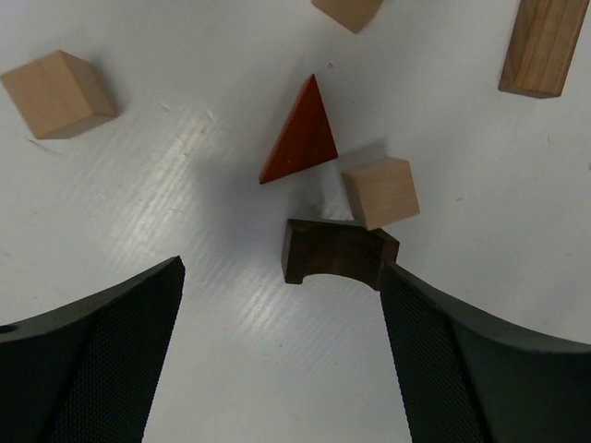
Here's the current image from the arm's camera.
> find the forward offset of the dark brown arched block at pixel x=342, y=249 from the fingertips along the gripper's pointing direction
4.1 cm.
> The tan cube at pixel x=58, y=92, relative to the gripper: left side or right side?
Left.
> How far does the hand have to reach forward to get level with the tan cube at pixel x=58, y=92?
6.3 cm.
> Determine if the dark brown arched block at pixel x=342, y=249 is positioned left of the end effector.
No.
